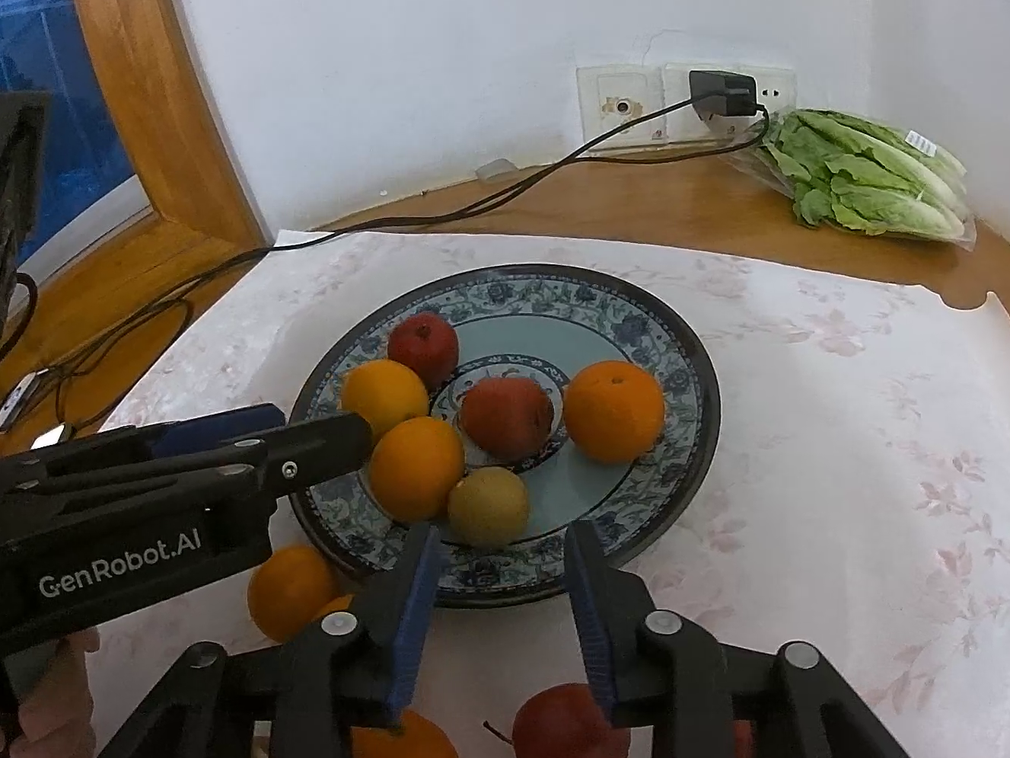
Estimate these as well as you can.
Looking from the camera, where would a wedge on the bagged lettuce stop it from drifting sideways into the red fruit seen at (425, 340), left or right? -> Left.
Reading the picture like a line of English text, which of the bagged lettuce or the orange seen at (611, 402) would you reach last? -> The bagged lettuce.
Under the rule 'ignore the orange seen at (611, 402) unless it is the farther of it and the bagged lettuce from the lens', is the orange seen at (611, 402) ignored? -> Yes.
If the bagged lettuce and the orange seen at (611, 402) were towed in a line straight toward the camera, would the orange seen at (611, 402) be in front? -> Yes.
